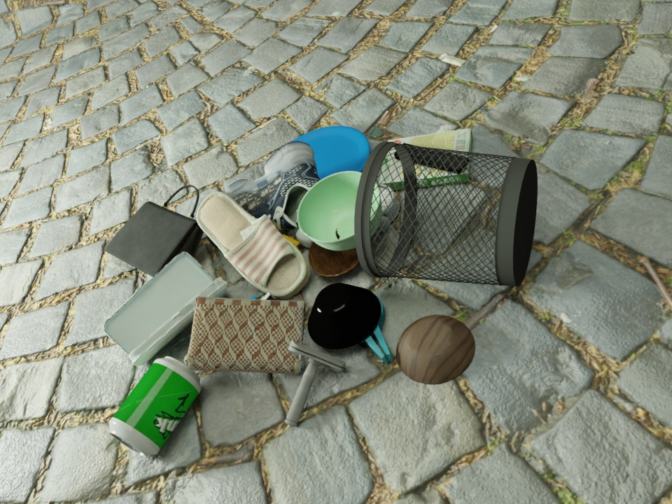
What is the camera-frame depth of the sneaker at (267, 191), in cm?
122.4
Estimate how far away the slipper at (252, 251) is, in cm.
114.9
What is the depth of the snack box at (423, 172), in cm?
123.0
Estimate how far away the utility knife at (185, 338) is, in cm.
112.4
